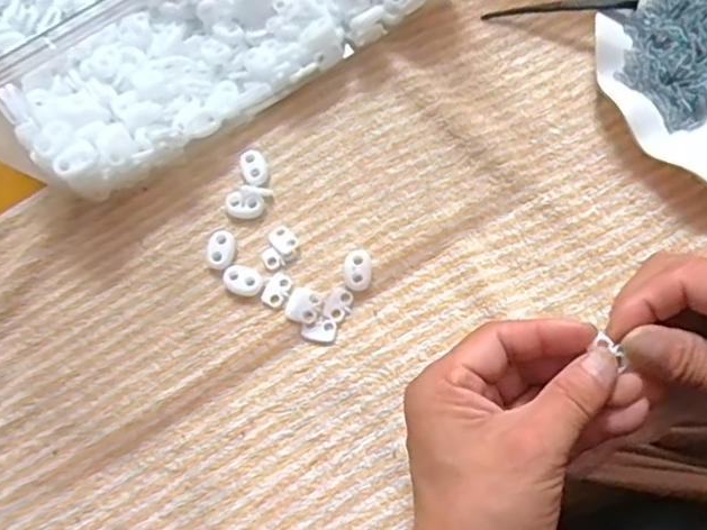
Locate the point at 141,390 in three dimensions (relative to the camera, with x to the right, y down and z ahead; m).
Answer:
(-0.114, 0.067, 0.350)

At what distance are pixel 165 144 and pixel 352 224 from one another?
0.112 meters

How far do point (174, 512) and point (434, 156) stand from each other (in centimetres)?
23.6

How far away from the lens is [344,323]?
34.5 cm

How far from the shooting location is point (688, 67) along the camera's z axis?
35.1 centimetres

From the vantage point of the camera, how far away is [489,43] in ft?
1.277

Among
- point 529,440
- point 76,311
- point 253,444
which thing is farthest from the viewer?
point 76,311

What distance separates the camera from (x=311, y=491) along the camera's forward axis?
320mm

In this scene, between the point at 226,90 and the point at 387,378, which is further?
the point at 226,90

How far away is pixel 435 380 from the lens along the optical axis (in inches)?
10.65

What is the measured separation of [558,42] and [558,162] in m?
0.083

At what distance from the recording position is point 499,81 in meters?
0.381

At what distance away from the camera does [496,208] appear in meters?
0.356

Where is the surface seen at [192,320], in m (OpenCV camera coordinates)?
(-0.088, 0.031, 0.358)

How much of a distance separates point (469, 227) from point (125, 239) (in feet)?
0.653

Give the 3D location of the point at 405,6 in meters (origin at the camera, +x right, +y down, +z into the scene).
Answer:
(0.031, -0.153, 0.376)

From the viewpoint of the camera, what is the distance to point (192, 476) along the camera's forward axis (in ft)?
1.084

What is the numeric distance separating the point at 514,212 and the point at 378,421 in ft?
0.447

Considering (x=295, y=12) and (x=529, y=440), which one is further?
(x=295, y=12)

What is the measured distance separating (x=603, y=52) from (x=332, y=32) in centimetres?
15.5

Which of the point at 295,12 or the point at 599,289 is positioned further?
the point at 295,12

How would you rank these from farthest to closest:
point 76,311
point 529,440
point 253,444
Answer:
point 76,311 > point 253,444 > point 529,440

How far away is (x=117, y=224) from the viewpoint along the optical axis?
38.3 centimetres
